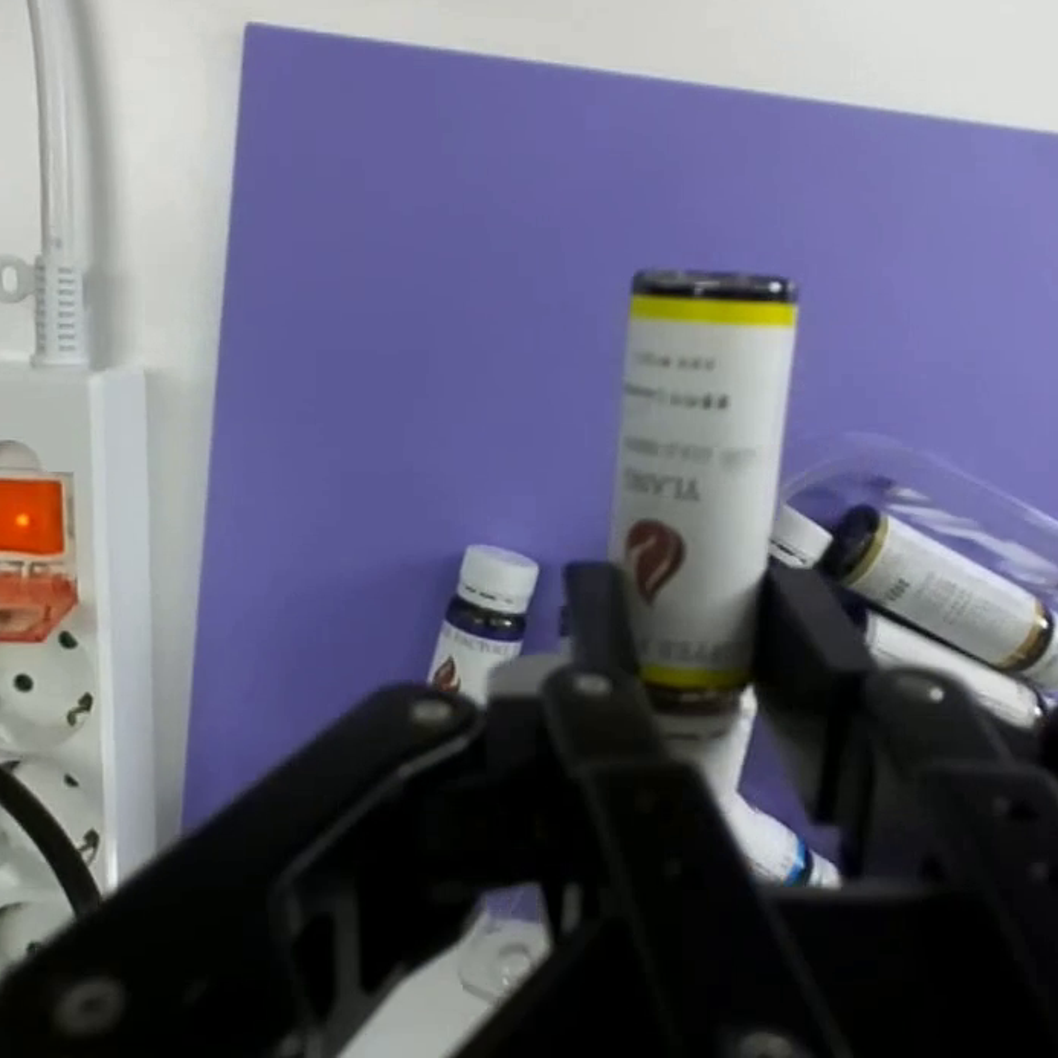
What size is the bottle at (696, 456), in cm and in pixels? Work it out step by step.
Actual span ~ 6.3 cm
Opposite edges: (667, 709), (717, 274)
Span in pixels = sqrt((717 - 667)**2 + (709 - 274)**2) = 438 px
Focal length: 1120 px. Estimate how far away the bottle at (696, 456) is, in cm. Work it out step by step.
Depth = focal length * actual span / span in pixels = 1120 * 6.3 / 438 = 16.1 cm
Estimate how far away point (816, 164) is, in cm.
31.7
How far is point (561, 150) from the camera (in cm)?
31.6
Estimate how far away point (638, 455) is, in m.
0.16
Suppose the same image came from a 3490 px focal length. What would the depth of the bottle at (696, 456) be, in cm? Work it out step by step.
Depth = focal length * actual span / span in pixels = 3490 * 6.3 / 438 = 50.2 cm
